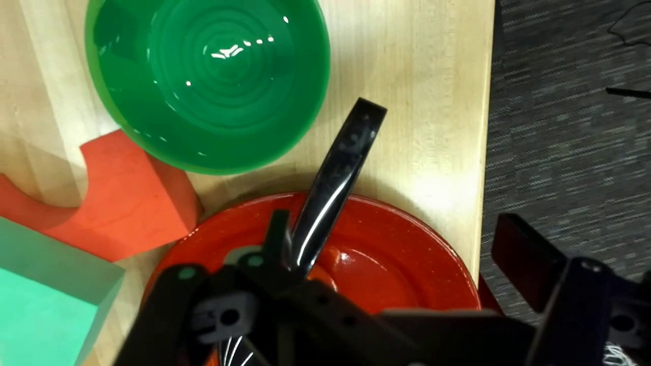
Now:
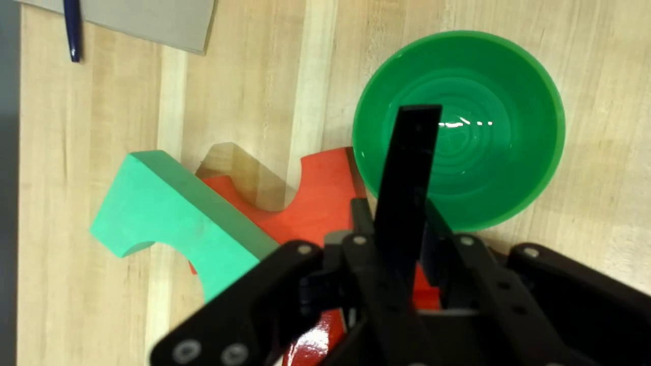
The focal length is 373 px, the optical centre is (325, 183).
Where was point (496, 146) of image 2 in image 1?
[284, 77]
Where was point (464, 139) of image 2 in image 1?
[250, 76]
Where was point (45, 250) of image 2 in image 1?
out of view
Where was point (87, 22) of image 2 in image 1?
out of view
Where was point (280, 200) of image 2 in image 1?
[75, 193]
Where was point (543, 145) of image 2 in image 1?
[318, 69]
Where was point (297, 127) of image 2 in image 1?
[57, 103]
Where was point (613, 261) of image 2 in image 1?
[420, 163]
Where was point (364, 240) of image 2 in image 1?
on the gripper
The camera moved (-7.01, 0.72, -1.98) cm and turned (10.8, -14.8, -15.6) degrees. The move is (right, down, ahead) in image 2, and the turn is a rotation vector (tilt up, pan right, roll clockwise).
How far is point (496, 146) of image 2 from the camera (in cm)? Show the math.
Same point in image 1: (284, 77)
Lens distortion: small
Without the rotation = (284, 77) rotated by (-10.8, 14.8, 15.6) degrees = (400, 155)
Parallax in x = 400 - 496 = -96 px
Pixels from centre = 400 - 325 = 75 px
Depth = (focal length × move right - pixels from centre × move ahead) / parallax = (373 × (-7.01) - 75 × (-1.98)) / (-96) = (-2614.73 - (-148.5)) / (-96) = -2466.23 / (-96) = 25.7 cm
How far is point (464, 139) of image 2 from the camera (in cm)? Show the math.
Same point in image 1: (250, 76)
Lens distortion: small
Without the rotation = (250, 76) rotated by (-10.8, 14.8, 15.6) degrees = (368, 147)
Parallax in x = 368 - 464 = -96 px
Pixels from centre = 368 - 325 = 43 px
Depth = (focal length × move right - pixels from centre × move ahead) / parallax = (373 × (-7.01) - 43 × (-1.98)) / (-96) = (-2614.73 - (-85.14)) / (-96) = -2529.59 / (-96) = 26.3 cm
